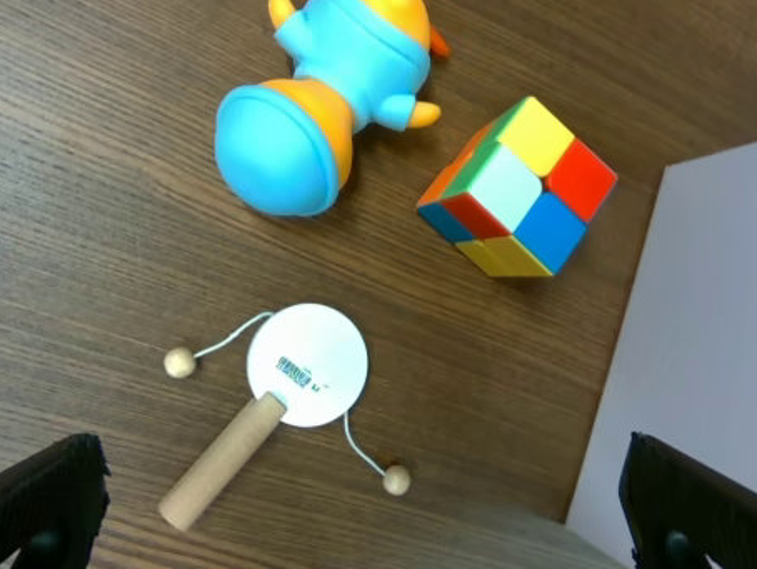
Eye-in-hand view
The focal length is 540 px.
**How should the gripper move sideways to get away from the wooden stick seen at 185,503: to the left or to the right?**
right

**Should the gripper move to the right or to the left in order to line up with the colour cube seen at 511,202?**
right

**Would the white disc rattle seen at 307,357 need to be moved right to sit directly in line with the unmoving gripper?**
yep

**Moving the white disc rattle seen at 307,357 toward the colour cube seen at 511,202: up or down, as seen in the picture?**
up

